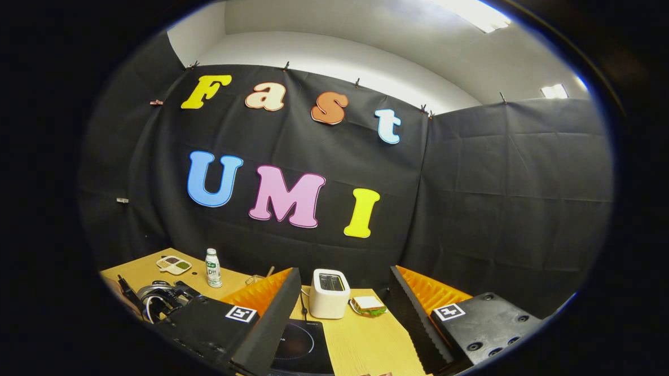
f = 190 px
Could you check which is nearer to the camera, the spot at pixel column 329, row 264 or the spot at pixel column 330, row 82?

the spot at pixel column 329, row 264

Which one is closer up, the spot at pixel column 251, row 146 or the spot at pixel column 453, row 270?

the spot at pixel column 453, row 270

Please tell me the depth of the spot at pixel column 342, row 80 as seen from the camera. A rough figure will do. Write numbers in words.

one thousand one hundred twenty-seven millimetres

